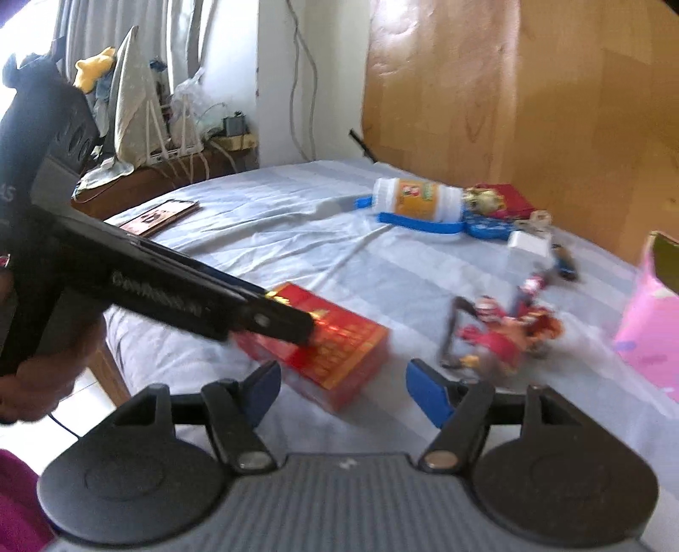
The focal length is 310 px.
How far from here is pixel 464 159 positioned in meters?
0.532

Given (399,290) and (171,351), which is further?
(399,290)

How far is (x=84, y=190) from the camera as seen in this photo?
49.9 centimetres

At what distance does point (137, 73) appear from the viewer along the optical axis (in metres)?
0.476

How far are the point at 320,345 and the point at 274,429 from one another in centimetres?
5.2

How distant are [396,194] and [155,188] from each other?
587 mm

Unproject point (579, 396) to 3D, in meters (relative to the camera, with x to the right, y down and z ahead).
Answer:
(0.150, 0.068, 0.154)

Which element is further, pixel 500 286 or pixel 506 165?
pixel 506 165

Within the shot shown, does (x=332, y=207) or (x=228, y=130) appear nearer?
(x=332, y=207)

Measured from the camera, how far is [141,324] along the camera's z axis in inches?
8.18

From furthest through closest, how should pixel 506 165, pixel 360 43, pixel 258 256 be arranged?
pixel 360 43 → pixel 506 165 → pixel 258 256

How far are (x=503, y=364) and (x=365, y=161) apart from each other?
651mm

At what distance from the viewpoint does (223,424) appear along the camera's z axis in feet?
0.221

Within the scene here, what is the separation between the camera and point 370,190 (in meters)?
0.500

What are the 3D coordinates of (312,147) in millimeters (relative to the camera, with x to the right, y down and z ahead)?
(-93, -391, 806)

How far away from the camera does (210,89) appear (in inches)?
31.68

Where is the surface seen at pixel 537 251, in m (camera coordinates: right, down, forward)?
(0.188, -0.038, 0.268)

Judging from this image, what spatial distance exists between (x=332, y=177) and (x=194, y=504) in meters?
0.584

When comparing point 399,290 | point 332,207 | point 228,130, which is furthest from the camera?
point 228,130

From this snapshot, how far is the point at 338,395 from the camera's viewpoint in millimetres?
153

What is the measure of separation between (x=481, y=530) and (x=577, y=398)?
176mm

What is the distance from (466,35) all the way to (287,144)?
553 mm

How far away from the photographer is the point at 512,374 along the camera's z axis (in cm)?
17.7
